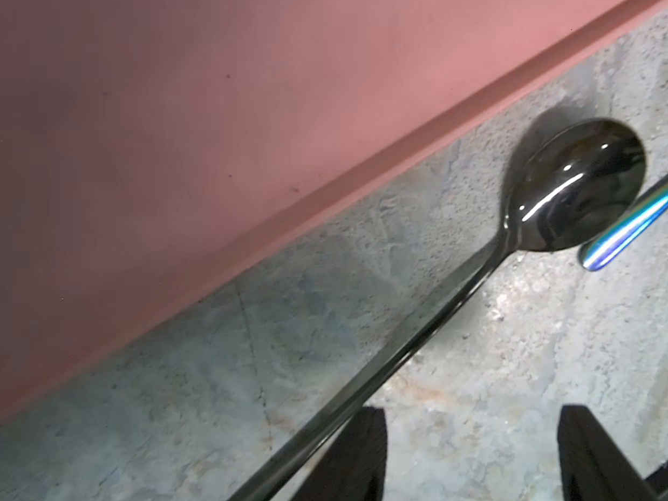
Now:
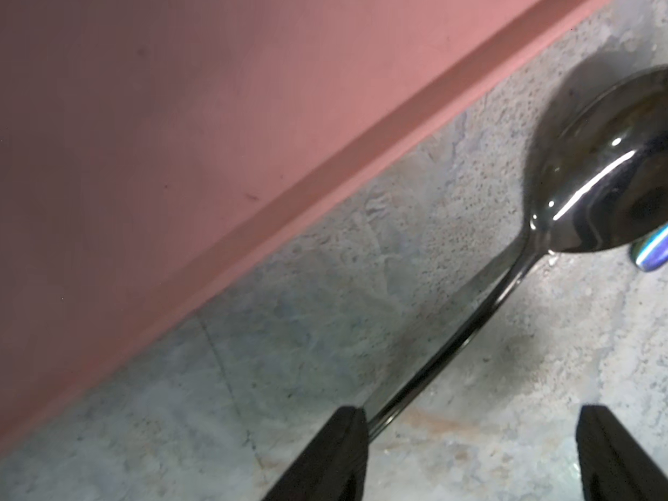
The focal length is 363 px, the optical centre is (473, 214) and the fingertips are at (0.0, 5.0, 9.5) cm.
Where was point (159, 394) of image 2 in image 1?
[191, 349]
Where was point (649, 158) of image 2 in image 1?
[588, 180]
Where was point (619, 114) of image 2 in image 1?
[566, 148]
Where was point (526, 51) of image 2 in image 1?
[506, 100]
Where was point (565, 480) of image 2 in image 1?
[525, 451]
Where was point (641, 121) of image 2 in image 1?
[583, 154]
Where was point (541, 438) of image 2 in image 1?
[506, 410]
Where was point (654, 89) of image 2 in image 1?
[590, 133]
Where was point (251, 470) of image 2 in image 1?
[259, 426]
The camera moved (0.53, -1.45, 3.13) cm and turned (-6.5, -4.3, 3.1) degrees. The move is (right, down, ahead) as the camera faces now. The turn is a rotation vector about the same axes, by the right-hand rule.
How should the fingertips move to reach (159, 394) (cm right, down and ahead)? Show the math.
In image 1: (191, 349)
Lens distortion: small
Corrected for the turn = (191, 349) rotated by (6.5, 4.3, -3.1) degrees = (247, 311)
Shift in x = 247 - 159 = 88 px
Pixels from centre = 247 - 473 = -226 px
Depth = (focal length * move right - pixels from centre * move ahead) / shift = (363 * 0.53 - (-226) * 3.13) / 88 = (192.39 - (-707.38)) / 88 = 899.77 / 88 = 10.2 cm
Right of the camera ~ -8.9 cm
Down from the camera ~ 4.7 cm
Offset = (right, down, depth) - fingertips = (-8.9, 4.7, 10.2) - (0.0, 5.0, 9.5) = (-8.9, -0.3, 0.7) cm
Would the fingertips close on that exact spot? no
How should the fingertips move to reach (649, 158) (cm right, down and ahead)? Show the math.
In image 1: (588, 180)
Lens distortion: small
Corrected for the turn = (588, 180) rotated by (6.5, 4.3, -3.1) degrees = (618, 129)
Shift in x = 618 - 649 = -31 px
Pixels from centre = 618 - 473 = 145 px
Depth = (focal length * move right - pixels from centre * move ahead) / shift = (363 * 0.53 - 145 * 3.13) / (-31) = (192.39 - 453.85) / (-31) = -261.46 / (-31) = 8.4 cm
Right of the camera = (x - centre x) * depth / focal length = (649 - 473) * 8.4 / 363 = 4.1 cm
Down from the camera = (y - centre y) * depth / focal length = (158 - 214) * 8.4 / 363 = -1.3 cm
Offset = (right, down, depth) - fingertips = (4.1, -1.3, 8.4) - (0.0, 5.0, 9.5) = (4.1, -6.3, -1.1) cm
Would the fingertips close on that exact spot? no
